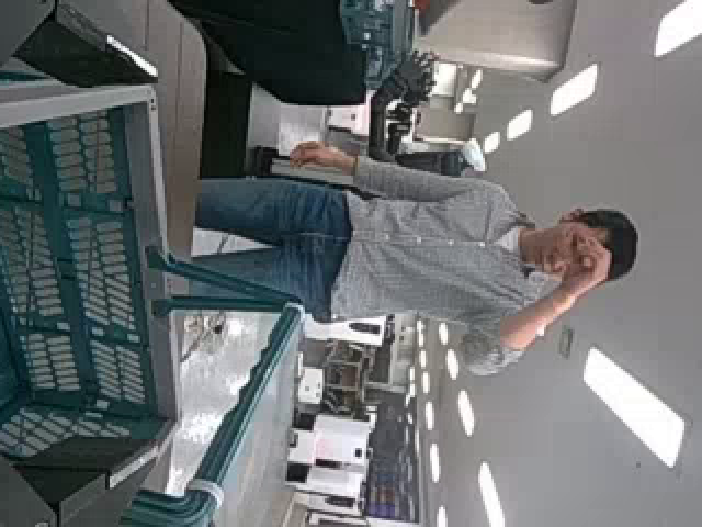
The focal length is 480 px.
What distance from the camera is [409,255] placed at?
1334mm

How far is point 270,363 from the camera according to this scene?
0.33 metres

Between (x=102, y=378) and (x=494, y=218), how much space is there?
1129mm

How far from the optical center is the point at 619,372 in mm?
2884

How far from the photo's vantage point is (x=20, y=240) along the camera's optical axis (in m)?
0.40

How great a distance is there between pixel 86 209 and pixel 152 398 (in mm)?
175

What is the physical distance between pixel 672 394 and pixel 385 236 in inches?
82.60

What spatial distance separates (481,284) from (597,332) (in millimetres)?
2426

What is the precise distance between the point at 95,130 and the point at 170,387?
219 millimetres

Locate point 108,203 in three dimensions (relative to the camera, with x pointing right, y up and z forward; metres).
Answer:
(-0.179, 0.045, 0.368)

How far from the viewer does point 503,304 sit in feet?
4.20

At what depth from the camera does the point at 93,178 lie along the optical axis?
1.196 ft

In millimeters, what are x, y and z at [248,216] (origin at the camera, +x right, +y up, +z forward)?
(-298, 139, 1439)

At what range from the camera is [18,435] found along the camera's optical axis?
42.2 cm

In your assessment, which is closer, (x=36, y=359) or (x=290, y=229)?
(x=36, y=359)

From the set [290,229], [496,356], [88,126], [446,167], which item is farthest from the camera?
[446,167]

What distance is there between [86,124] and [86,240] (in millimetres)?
89

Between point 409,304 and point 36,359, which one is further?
point 409,304

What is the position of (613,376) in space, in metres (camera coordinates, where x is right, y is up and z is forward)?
(1.702, -0.736, 2.943)

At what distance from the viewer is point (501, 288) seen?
50.40 inches

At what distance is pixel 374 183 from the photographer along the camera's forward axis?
59.60 inches

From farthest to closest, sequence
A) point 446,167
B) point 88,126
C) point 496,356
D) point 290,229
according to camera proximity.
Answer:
point 446,167
point 290,229
point 496,356
point 88,126

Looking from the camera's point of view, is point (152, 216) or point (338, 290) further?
point (338, 290)
